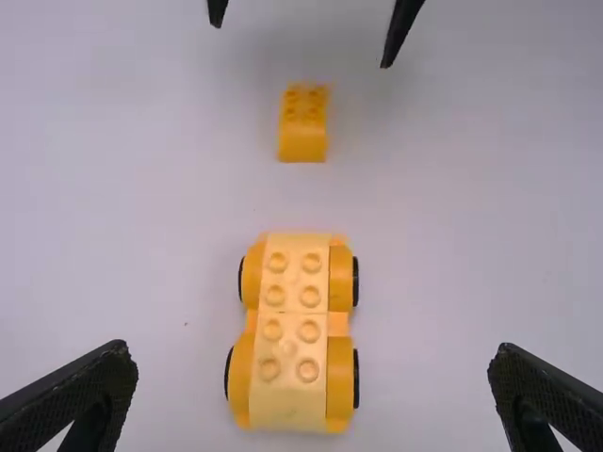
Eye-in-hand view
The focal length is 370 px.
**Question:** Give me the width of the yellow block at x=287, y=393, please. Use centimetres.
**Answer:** 3.1

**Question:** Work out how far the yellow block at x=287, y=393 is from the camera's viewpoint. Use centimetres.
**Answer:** 14.9

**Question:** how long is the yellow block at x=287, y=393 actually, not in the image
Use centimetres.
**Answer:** 4.8

